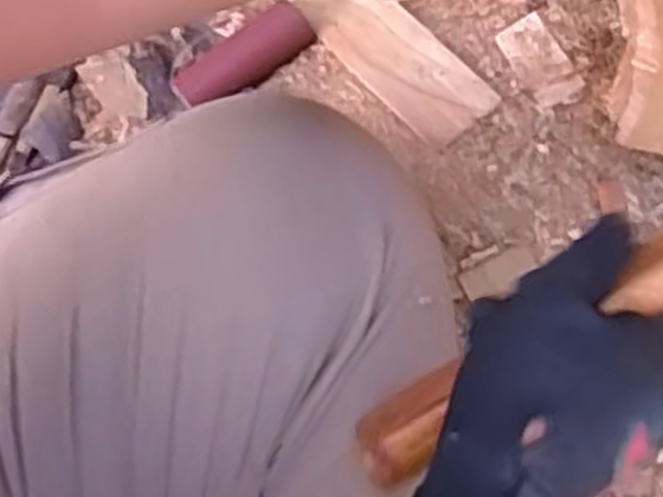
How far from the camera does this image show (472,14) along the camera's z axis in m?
0.686

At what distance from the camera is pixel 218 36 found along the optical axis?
71.2 centimetres

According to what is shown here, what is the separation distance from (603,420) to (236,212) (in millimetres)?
206

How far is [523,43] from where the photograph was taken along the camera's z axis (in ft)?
2.191

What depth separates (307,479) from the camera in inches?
18.95

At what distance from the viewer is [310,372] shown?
0.465 metres

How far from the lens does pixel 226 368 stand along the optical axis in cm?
46.6

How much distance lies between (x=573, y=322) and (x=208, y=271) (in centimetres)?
18.3

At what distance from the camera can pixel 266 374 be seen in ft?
1.526

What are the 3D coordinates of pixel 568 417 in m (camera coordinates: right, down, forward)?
(0.091, 0.065, 0.354)

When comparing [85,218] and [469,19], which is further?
[469,19]

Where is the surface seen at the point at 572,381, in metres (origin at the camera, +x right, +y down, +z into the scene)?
(0.093, 0.052, 0.357)

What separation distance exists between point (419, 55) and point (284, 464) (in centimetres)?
32.5

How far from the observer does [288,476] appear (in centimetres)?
48.0

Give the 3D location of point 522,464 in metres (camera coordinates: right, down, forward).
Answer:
(0.072, 0.081, 0.350)

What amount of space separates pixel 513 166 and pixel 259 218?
24.2 centimetres

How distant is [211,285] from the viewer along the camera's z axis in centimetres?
46.6

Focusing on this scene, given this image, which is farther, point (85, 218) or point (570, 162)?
point (570, 162)

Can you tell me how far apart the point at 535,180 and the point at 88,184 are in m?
0.294

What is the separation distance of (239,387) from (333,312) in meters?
0.057
